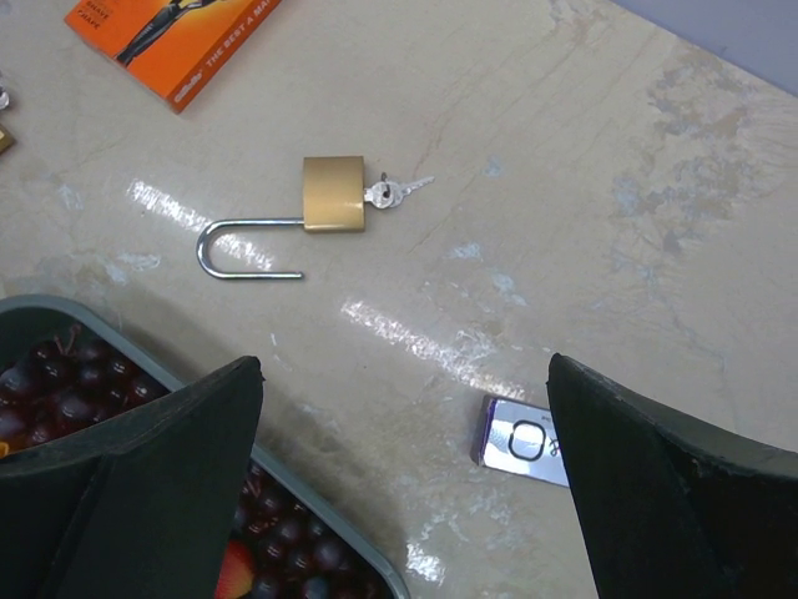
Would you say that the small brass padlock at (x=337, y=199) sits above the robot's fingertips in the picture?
Yes
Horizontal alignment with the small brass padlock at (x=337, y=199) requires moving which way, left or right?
Left
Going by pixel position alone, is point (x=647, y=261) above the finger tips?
Yes
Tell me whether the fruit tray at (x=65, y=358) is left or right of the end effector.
Left
